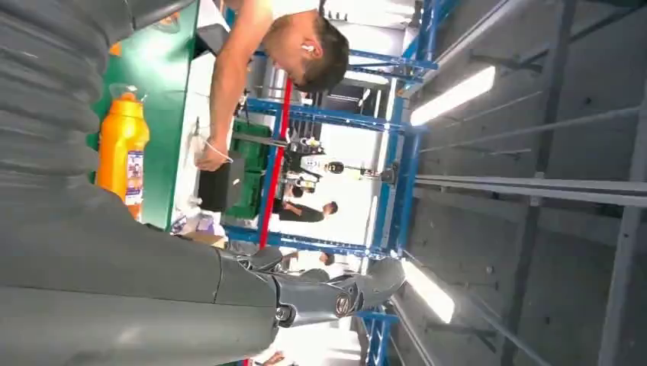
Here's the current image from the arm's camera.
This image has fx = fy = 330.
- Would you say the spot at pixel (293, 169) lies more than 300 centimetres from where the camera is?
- Yes.
